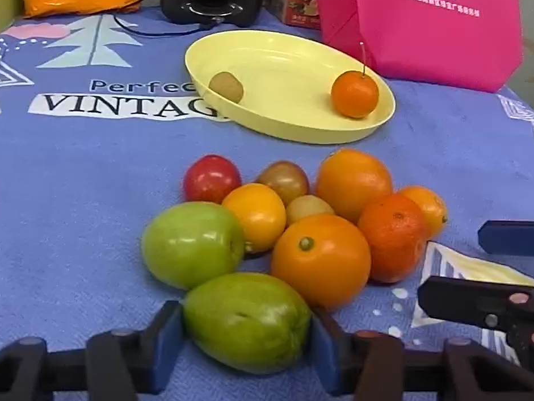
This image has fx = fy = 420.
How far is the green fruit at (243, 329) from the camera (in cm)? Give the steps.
True span ≈ 3.4 cm
Endpoints: (238, 370), (251, 272)
Span in the image = √((251 - 238)² + (370 - 272)²) = 99 px
Distance = focal length · true span / span in the image = 420 · 3.4 / 99 = 14.4 cm
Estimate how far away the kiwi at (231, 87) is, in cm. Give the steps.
True span ≈ 2.7 cm
Endpoints: (212, 76), (243, 94)
Span in the image = √((243 - 212)² + (94 - 76)²) = 36 px
Distance = focal length · true span / span in the image = 420 · 2.7 / 36 = 31.5 cm
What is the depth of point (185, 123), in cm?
29.7
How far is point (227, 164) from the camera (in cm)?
22.2
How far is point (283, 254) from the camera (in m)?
0.17
